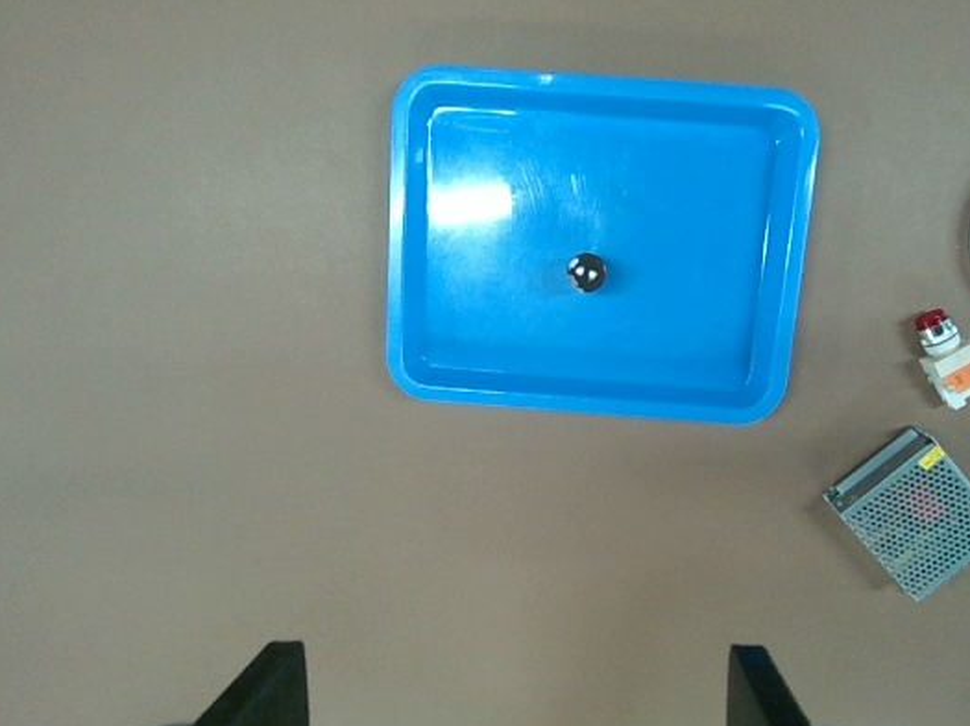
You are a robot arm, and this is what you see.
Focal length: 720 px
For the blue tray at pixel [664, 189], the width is 33.1 centimeters.
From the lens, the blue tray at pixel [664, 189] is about 58.8 centimeters away.
